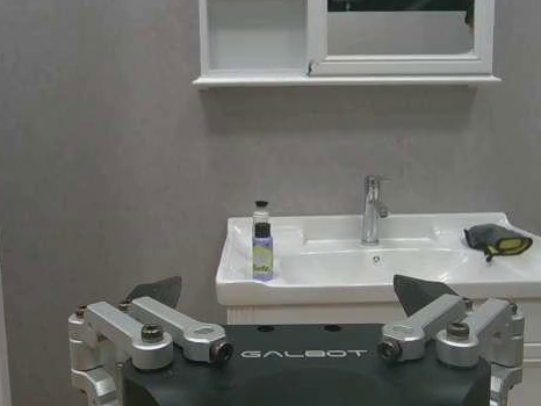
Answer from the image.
depth to the spot at pixel x=464, y=152 (m): 1.3
the spot at pixel x=27, y=93 distance from lens (m): 1.2
the spot at pixel x=352, y=179/the spot at pixel x=480, y=265 farther from lens: spot at pixel x=352, y=179
the spot at pixel x=464, y=152 distance from the spot at pixel x=480, y=265 (m): 0.3
the spot at pixel x=44, y=299 depth (m): 1.3
